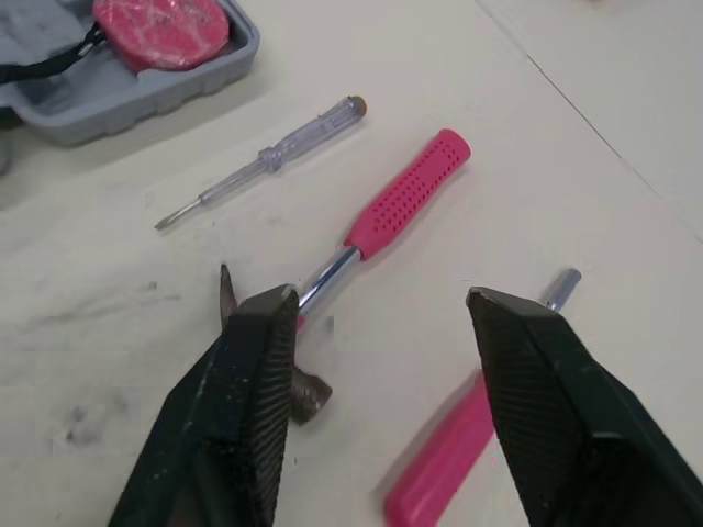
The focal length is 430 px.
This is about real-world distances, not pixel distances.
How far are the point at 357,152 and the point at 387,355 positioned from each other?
11.1 cm

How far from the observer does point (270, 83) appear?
0.771 ft

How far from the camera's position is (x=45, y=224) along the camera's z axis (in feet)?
0.59

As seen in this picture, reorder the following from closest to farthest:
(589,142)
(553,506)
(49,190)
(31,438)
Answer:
1. (553,506)
2. (31,438)
3. (49,190)
4. (589,142)

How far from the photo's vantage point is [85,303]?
17.4 centimetres

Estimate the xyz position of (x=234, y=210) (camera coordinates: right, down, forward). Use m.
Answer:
(-0.056, -0.027, 0.206)

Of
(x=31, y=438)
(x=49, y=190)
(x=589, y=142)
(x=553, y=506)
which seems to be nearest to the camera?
(x=553, y=506)

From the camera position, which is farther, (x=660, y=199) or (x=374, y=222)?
(x=660, y=199)

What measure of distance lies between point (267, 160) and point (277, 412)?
16.6 cm

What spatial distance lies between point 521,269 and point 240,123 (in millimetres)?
171

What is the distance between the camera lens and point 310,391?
0.576ft

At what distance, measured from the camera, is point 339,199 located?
0.733 ft

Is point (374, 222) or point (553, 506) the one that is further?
point (374, 222)

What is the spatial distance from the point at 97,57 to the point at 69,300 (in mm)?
123

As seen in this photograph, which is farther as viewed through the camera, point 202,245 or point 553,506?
point 202,245

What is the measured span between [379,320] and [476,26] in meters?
0.23

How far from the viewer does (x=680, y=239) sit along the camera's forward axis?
288 mm

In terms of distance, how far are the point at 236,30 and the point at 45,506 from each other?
22.8 cm

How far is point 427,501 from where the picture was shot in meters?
0.17

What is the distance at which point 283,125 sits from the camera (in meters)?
0.23

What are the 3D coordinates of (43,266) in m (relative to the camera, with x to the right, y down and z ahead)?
(-0.126, 0.000, 0.173)

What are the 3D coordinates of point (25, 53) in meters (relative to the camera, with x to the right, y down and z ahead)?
(-0.151, -0.098, 0.197)

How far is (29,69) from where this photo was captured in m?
0.18
